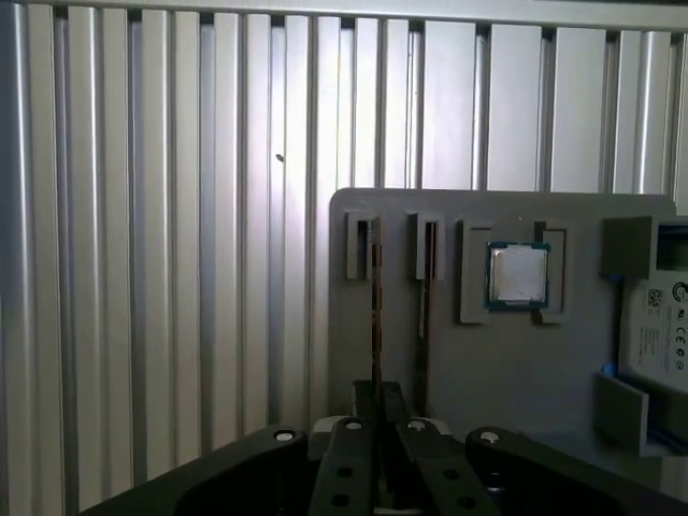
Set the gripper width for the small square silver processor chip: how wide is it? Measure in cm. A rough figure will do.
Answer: About 3 cm across.
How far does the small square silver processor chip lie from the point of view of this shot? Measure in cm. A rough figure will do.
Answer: 23 cm from the camera.
